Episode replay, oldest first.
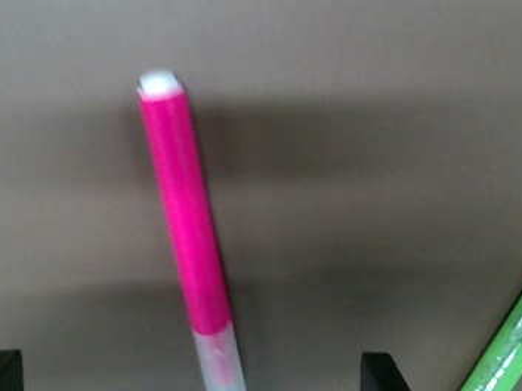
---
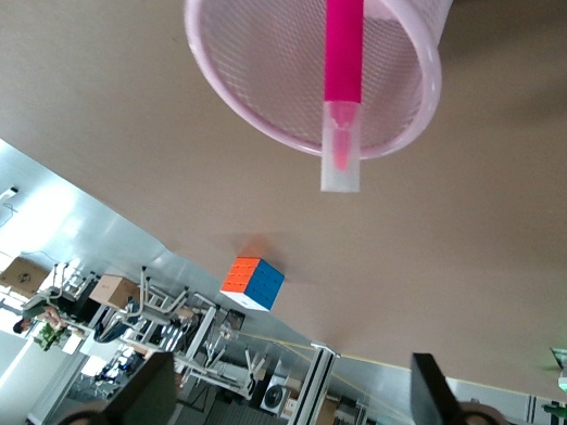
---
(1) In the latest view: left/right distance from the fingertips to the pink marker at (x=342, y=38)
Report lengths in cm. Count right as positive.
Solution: 1.8
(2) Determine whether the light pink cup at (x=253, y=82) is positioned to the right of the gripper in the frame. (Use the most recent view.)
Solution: No
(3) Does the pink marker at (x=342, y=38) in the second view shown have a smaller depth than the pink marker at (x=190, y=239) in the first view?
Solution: Yes
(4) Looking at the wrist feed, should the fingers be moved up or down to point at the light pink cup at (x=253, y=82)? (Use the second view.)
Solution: up
